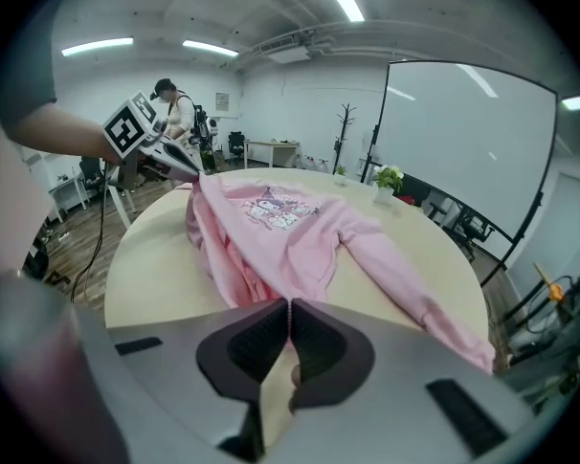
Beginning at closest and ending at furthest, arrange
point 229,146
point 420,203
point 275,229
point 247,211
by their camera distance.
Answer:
point 275,229 < point 247,211 < point 420,203 < point 229,146

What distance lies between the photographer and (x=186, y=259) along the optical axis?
18.7 centimetres

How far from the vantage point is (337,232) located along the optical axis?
0.876 ft

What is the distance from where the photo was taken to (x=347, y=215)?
323 millimetres

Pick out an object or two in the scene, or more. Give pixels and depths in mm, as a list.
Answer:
- cloth (286, 263): 208 mm

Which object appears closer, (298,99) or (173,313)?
(173,313)

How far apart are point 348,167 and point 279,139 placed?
2082mm

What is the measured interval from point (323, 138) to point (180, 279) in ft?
11.766

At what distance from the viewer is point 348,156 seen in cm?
269.4

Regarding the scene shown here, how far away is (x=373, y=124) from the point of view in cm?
214.6

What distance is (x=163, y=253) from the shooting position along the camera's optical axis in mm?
189

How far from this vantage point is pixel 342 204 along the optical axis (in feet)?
1.231

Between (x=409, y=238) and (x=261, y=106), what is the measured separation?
5019 mm

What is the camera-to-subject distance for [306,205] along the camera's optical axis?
36.6cm

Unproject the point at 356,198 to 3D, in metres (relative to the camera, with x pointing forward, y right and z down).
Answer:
(0.494, 0.245, -0.123)

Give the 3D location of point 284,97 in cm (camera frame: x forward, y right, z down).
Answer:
(293.7, -14.2, -354.2)

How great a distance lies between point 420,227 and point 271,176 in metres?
0.598
